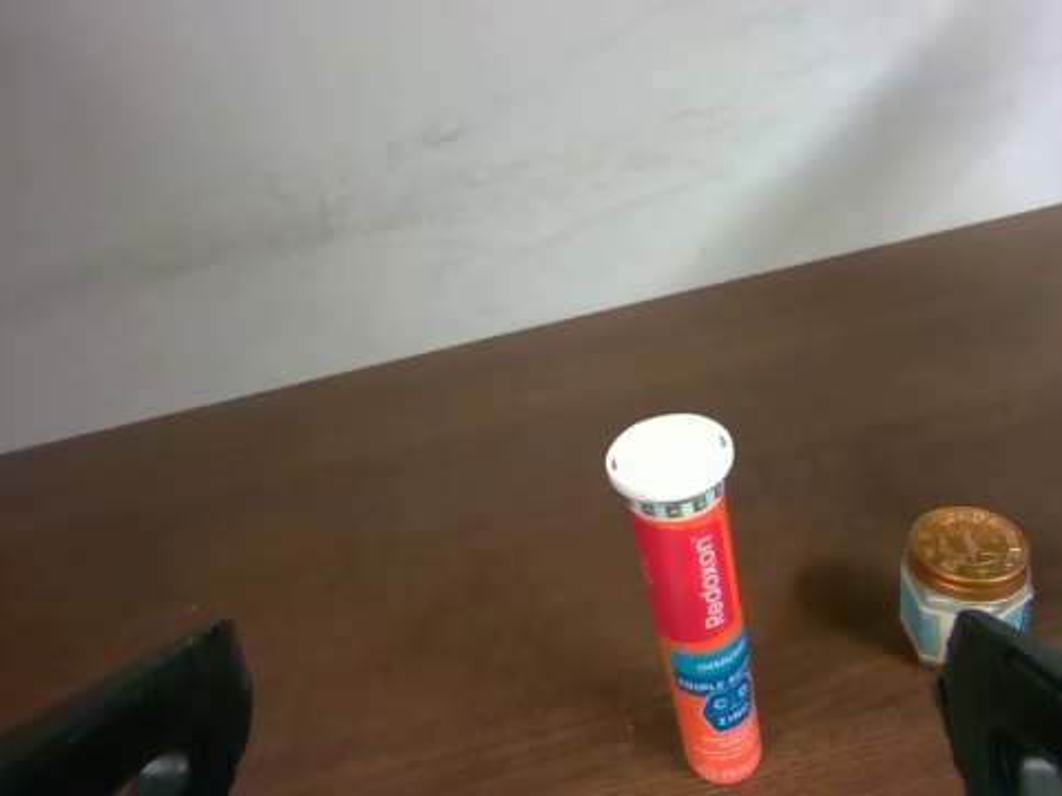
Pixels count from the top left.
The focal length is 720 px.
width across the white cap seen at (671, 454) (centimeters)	3
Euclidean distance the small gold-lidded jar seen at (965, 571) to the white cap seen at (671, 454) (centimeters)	13
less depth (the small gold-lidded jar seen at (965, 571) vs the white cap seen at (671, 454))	white cap
